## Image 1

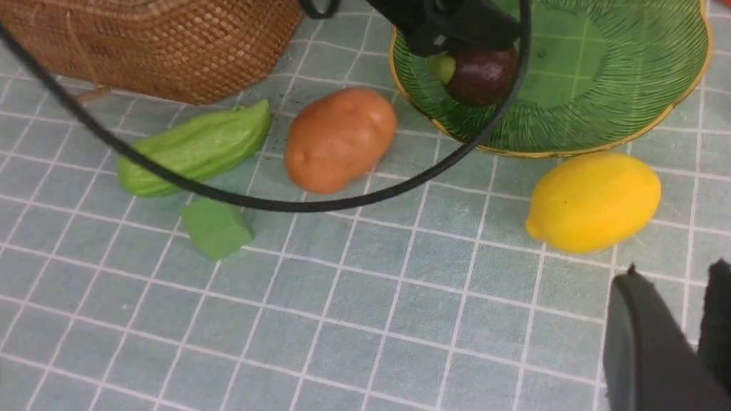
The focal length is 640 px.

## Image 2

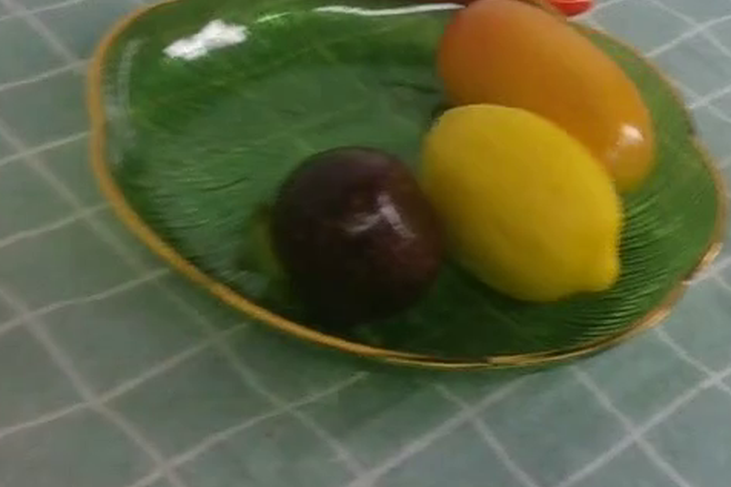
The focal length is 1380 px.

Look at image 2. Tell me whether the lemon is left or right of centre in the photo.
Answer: right
